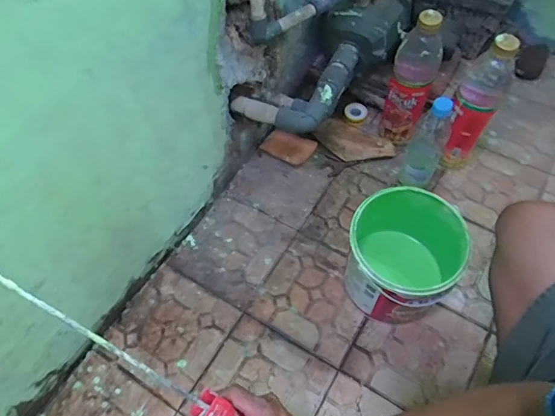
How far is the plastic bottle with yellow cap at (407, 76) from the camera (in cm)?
87.8
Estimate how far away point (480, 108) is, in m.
0.80
